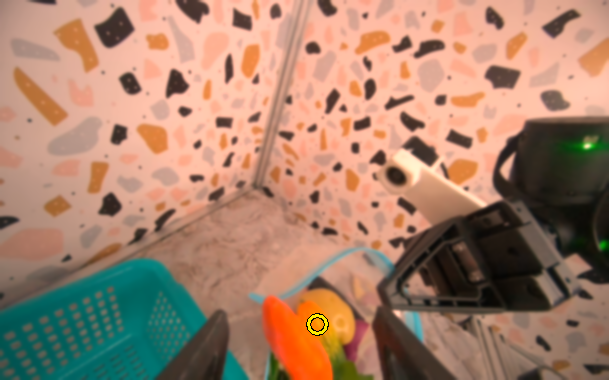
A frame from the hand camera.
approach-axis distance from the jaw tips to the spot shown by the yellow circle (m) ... 0.117
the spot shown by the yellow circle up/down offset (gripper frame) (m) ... 0.168 down
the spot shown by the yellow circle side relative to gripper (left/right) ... right
